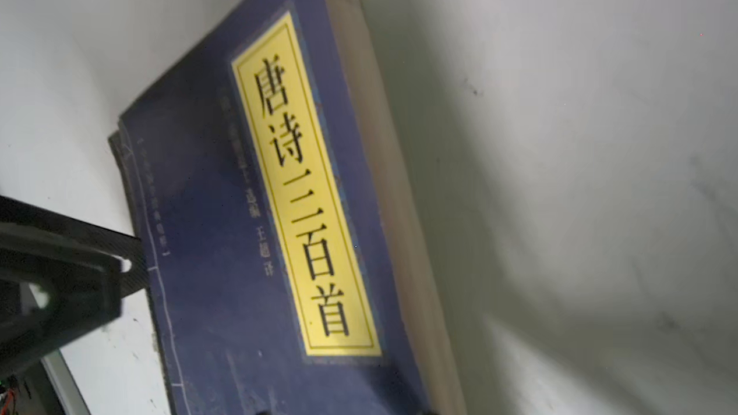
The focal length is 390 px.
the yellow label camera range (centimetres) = 11.8
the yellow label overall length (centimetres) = 9.5
